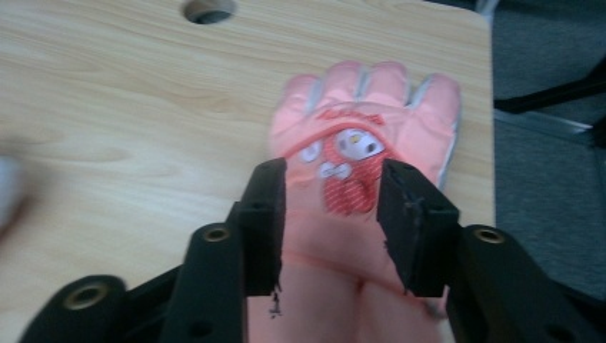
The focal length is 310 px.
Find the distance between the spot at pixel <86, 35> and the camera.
About 25.7 cm.
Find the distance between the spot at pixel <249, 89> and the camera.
About 22.9 cm.
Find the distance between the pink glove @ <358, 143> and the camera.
About 14.6 cm.
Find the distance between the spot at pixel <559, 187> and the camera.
About 89.9 cm.
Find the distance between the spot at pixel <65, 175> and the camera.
About 18.6 cm.
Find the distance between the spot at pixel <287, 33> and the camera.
About 26.6 cm.
